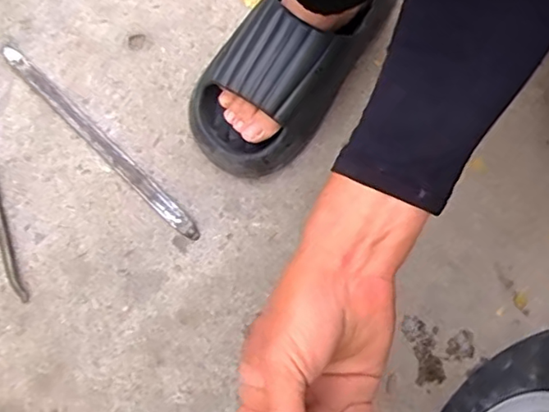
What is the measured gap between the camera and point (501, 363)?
15.21 inches

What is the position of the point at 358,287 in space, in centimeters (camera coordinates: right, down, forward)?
(4.6, 4.5, 31.6)

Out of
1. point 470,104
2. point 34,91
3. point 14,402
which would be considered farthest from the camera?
point 34,91

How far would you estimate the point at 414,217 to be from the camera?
1.065 ft

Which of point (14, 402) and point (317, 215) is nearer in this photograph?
point (317, 215)

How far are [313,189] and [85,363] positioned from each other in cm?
27.5

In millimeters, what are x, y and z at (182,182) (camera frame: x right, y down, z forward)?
(-93, -24, 578)

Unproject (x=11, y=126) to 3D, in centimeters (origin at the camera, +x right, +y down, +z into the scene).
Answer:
(-26.9, -8.1, 58.5)

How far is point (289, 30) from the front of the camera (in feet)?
1.74

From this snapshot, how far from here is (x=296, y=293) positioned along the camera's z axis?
12.21 inches

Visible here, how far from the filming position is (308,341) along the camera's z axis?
298 mm

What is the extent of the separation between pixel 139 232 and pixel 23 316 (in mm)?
133

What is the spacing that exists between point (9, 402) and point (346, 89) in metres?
0.45

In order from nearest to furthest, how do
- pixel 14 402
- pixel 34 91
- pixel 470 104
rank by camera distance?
1. pixel 470 104
2. pixel 14 402
3. pixel 34 91

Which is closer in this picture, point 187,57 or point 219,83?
point 219,83

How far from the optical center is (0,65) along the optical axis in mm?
600

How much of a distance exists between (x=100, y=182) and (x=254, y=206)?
0.516 ft

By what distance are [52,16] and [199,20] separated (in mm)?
159

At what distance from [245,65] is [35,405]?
0.37 metres

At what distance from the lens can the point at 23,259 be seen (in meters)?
0.55

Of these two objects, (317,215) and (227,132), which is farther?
(227,132)

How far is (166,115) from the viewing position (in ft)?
1.96

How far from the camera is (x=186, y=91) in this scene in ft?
1.97
